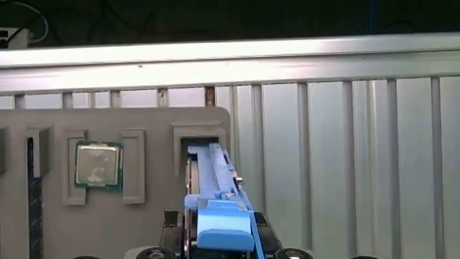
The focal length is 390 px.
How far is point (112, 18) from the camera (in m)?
1.16
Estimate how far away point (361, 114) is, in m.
0.34
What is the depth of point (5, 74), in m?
0.32
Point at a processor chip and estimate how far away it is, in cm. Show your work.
Pixel: (99, 159)
Endpoints: (76, 164), (120, 164)
Span in the image = 120 - 76 = 44 px
True span ≈ 3.5 cm
Depth = focal length * true span / span in the image = 390 * 3.5 / 44 = 31.0 cm
